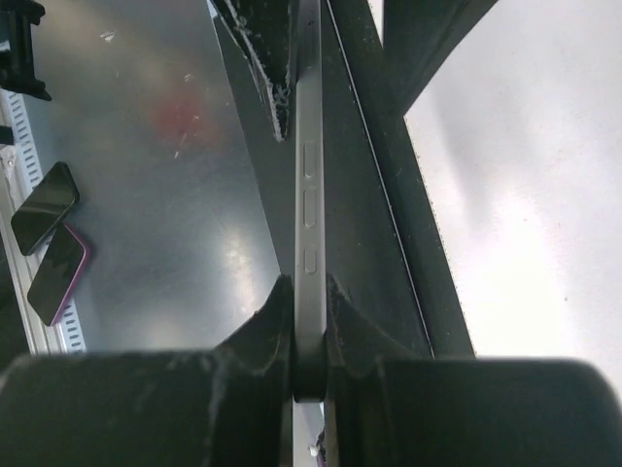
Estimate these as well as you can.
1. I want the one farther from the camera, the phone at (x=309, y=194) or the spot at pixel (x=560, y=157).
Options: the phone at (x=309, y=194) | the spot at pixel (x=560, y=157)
the spot at pixel (x=560, y=157)
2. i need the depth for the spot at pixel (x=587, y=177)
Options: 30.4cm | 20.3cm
30.4cm
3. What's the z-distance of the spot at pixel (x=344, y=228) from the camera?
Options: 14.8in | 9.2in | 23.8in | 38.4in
14.8in
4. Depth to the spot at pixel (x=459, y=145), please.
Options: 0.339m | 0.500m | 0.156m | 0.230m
0.339m
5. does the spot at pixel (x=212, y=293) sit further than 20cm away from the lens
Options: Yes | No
Yes
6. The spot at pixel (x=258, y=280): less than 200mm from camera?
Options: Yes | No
No
